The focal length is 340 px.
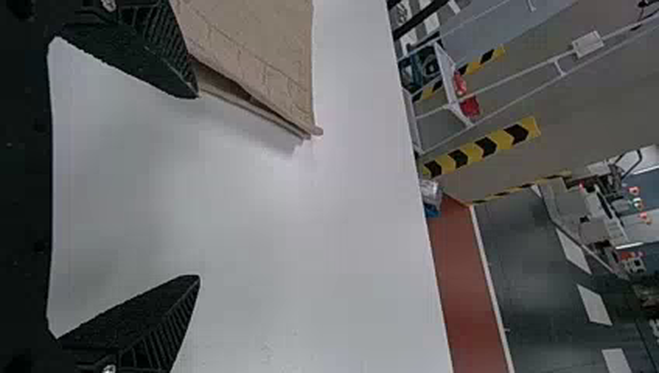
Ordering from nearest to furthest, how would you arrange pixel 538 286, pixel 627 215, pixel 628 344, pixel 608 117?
1. pixel 608 117
2. pixel 538 286
3. pixel 628 344
4. pixel 627 215

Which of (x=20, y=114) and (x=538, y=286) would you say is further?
(x=538, y=286)

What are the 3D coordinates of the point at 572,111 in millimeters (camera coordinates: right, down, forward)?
(1313, -408, 1843)

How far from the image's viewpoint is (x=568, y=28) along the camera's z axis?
2.00 m

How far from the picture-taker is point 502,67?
7.314 ft

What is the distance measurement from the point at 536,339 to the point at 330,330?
3512mm

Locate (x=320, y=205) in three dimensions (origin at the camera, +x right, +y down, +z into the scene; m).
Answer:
(-0.013, 0.020, 0.318)

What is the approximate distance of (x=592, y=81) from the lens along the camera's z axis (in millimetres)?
1809

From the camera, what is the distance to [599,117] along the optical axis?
1.87 metres

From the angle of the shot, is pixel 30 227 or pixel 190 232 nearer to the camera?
pixel 30 227

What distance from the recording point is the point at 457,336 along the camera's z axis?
2.03 metres

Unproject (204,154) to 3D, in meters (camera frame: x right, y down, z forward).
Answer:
(-0.095, -0.022, 0.246)

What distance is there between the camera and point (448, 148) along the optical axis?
7.595 feet

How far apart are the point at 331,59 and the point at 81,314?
37.1cm

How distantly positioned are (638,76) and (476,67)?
0.92 metres

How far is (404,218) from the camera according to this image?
0.42 metres

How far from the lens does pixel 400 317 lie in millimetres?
343

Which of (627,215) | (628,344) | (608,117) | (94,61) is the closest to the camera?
(94,61)

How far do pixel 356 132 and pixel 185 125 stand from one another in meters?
0.22

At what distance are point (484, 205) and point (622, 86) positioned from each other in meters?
1.74

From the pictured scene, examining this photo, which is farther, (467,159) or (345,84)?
(467,159)

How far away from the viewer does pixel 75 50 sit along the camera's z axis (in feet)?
0.68

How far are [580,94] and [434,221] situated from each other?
1.13m
